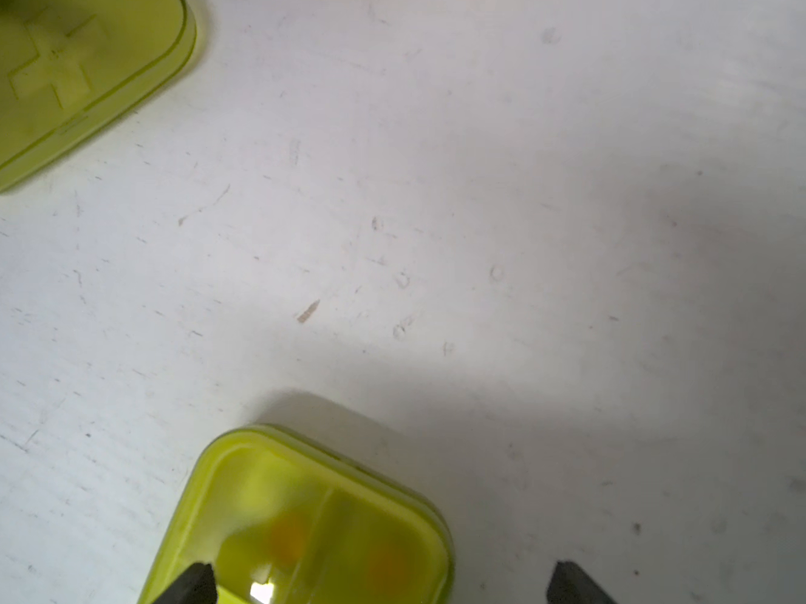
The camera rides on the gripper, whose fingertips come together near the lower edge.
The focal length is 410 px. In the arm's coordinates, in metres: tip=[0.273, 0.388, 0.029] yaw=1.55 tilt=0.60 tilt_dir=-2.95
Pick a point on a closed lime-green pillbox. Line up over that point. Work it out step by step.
Closed lime-green pillbox: pixel (310, 578)
Where the gripper would land: (388, 581)
Error right in the image ≈ -0.019 m
Error up in the image ≈ 0.000 m
Image right, in the arm's axes = (cos(yaw), sin(yaw)) = (cos(1.55), sin(1.55)) = (0.021, 1.000)
Image up, in the arm's axes = (-sin(yaw), cos(yaw)) = (-1.000, 0.021)
Move = error right × image right + error up × image up = -0.019 × (0.021, 1.000) + 0.000 × (-1.000, 0.021) = (0.000, -0.019) m
Target = tip + move = (0.273, 0.388) + (0.000, -0.019) = (0.273, 0.369) m
Length of the move = √(0.000² + (-0.019)²) = 0.019 m
Lined up before moving (within 0.02 m)? 0.019 < 0.02, so yes
